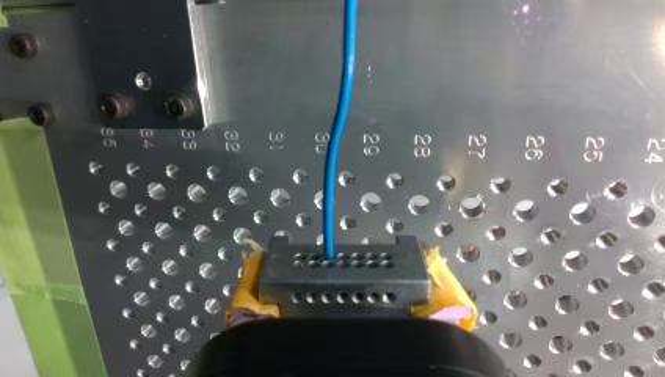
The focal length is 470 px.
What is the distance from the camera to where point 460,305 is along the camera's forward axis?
0.112 meters

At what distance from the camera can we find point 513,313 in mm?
200

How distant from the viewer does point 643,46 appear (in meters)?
0.154

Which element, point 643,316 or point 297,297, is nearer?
point 297,297

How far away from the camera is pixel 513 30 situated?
0.161 m

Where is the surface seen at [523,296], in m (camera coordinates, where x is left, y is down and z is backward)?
(-0.078, 0.039, -0.197)

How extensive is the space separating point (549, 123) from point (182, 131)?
0.146m

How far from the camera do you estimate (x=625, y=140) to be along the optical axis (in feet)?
0.544

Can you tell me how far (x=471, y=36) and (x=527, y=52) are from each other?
2.0 centimetres

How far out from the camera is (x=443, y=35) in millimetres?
167

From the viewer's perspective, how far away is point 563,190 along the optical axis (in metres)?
0.177

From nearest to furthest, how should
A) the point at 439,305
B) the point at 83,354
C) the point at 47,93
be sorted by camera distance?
the point at 439,305 → the point at 47,93 → the point at 83,354

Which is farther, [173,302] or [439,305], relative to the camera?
[173,302]

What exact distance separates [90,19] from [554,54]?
17.8cm

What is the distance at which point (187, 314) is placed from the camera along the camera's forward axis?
24.2cm

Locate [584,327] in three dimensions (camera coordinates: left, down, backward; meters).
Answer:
(-0.103, 0.052, -0.195)

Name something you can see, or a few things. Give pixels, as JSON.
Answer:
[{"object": "blue cable", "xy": [341, 118]}]

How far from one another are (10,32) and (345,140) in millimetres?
155
